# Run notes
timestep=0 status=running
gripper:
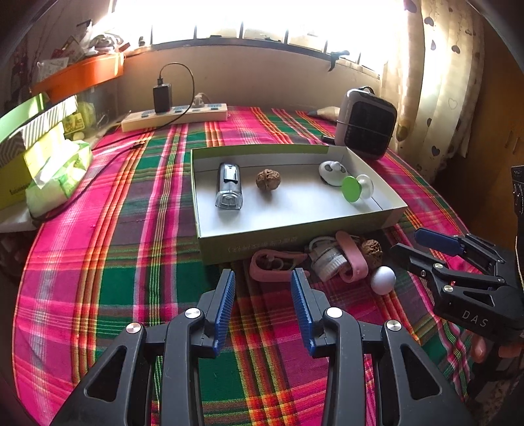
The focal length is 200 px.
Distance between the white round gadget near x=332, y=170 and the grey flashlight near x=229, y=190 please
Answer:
It comes to 0.151 m.
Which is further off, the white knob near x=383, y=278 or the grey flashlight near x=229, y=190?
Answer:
The grey flashlight is more distant.
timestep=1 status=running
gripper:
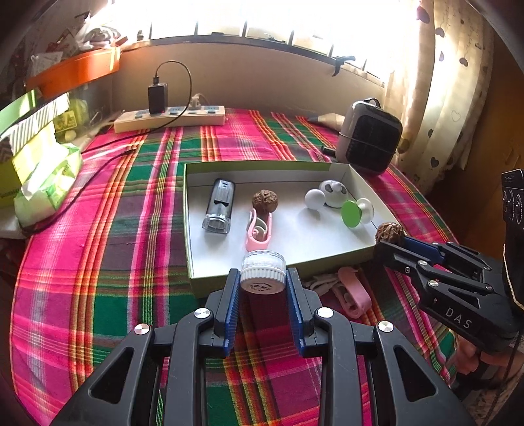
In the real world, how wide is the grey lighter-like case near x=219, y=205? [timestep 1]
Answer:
roughly 0.024 m
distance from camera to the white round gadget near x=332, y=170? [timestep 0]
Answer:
The white round gadget near x=332, y=170 sits about 0.261 m away.
